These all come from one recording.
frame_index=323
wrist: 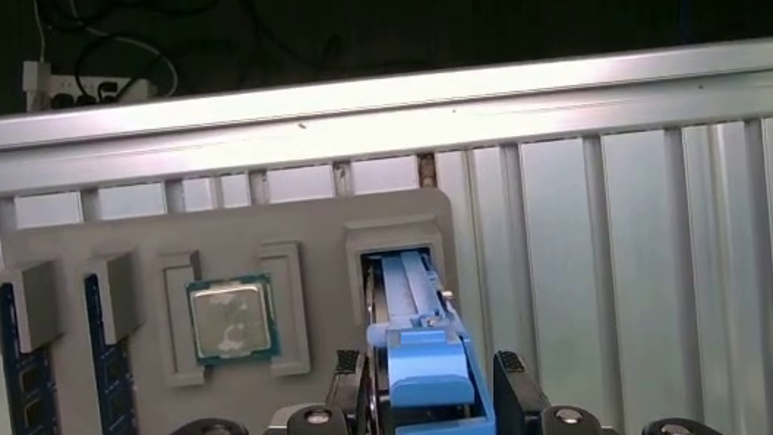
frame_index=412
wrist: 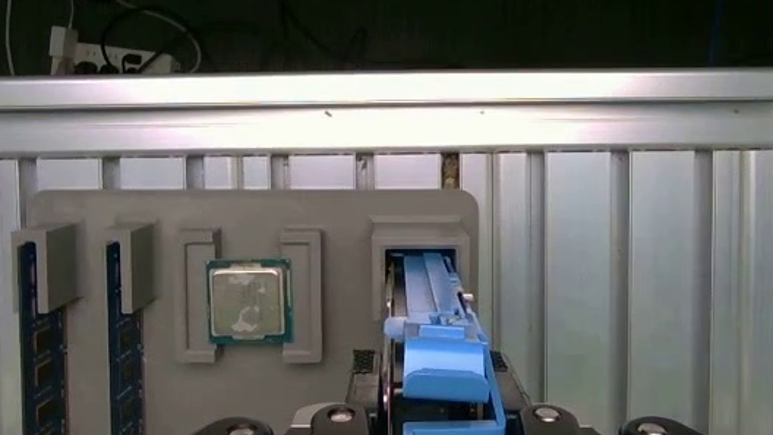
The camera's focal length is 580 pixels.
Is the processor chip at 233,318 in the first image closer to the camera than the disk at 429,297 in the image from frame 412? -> No
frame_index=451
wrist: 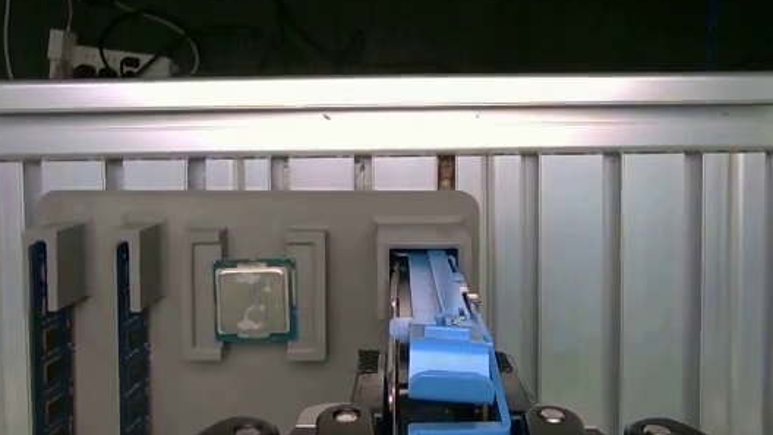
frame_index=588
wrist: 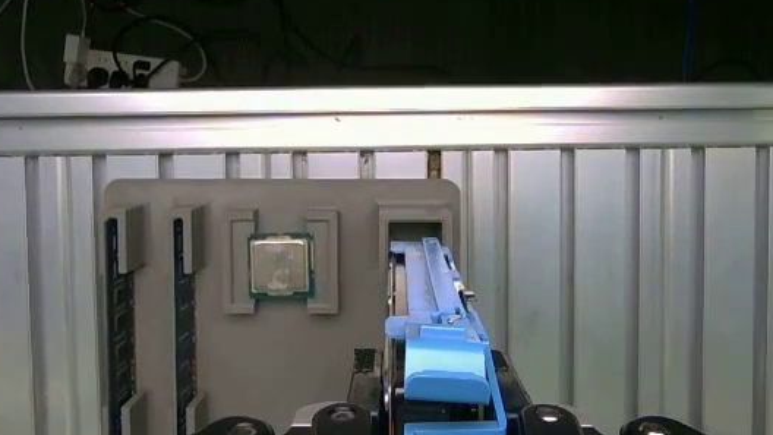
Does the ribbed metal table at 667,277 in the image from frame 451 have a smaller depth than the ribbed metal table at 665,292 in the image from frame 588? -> Yes
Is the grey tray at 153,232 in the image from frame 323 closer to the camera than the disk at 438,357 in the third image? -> No
